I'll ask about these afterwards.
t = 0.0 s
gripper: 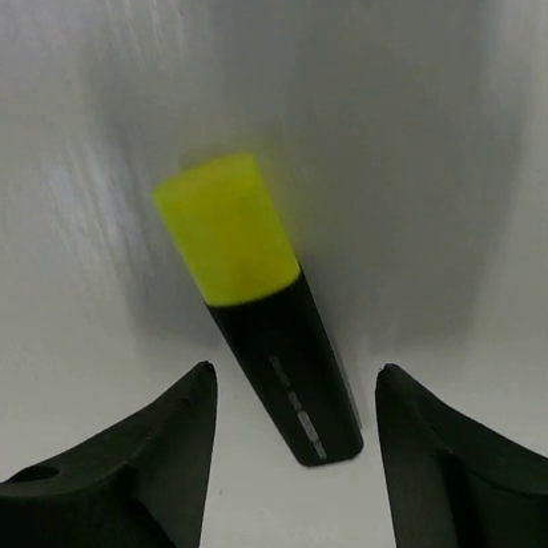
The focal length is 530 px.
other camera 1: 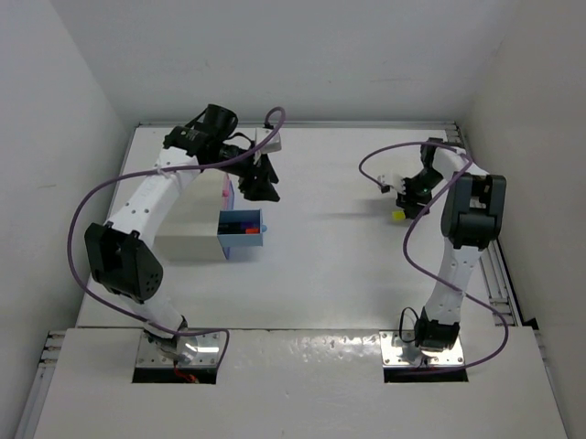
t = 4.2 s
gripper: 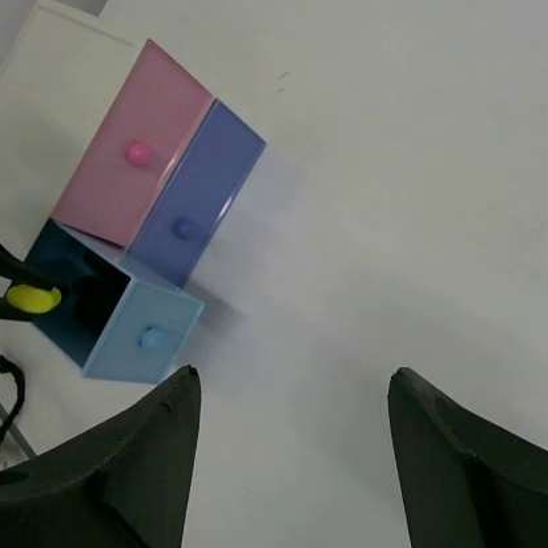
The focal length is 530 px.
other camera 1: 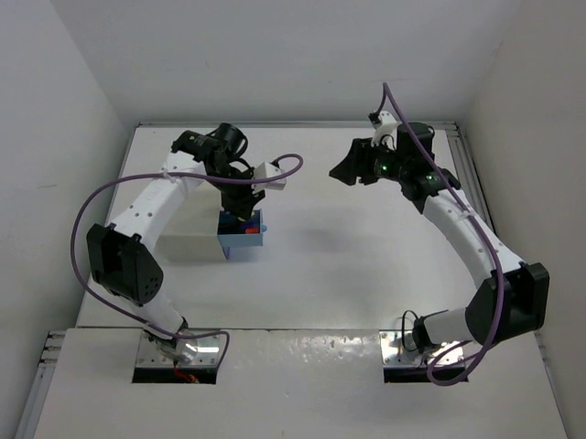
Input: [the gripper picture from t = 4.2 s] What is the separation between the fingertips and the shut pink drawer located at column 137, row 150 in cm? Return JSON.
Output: {"result_cm": 32.0}
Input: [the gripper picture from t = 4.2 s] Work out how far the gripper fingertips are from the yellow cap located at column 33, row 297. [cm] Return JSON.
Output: {"result_cm": 23.1}
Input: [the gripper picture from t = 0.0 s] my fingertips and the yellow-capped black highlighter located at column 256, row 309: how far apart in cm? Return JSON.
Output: {"result_cm": 3.0}
